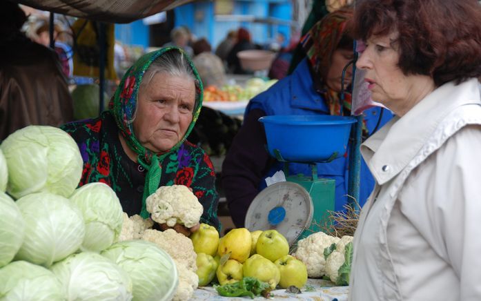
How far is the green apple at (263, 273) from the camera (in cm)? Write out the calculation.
Edge pixels: (243, 263), (279, 279)
True size ≈ 15.3 cm
Size in pixels = √((279 − 243)² + (279 − 263)²) = 39 px
Focal length ≈ 620 px
Depth = focal length × true size / size in pixels = 620 × 15.3 / 39 = 243.2 cm
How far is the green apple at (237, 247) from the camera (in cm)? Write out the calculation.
Edge pixels: (241, 228), (241, 262)
True size ≈ 13.9 cm
Size in pixels = 262 − 228 = 34 px
Depth = focal length × true size / size in pixels = 620 × 13.9 / 34 = 253.5 cm
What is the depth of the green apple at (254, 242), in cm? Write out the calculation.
Edge pixels: (256, 230), (256, 253)
True size ≈ 9.6 cm
Size in pixels = 253 − 230 = 23 px
Depth = focal length × true size / size in pixels = 620 × 9.6 / 23 = 258.8 cm
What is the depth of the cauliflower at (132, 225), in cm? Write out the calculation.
Edge pixels: (117, 239), (153, 223)
True size ≈ 14.5 cm
Size in pixels = √((153 − 117)² + (239 − 223)²) = 39 px
Depth = focal length × true size / size in pixels = 620 × 14.5 / 39 = 230.5 cm
